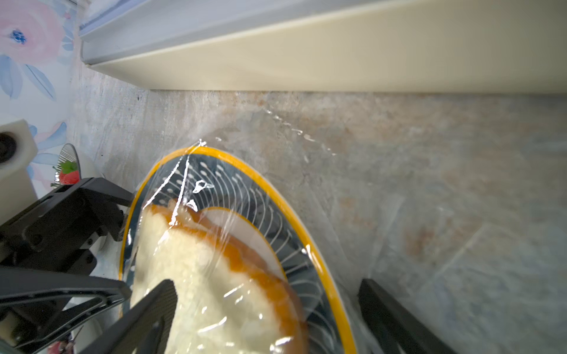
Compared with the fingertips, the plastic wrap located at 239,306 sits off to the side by 1.6 centimeters left.
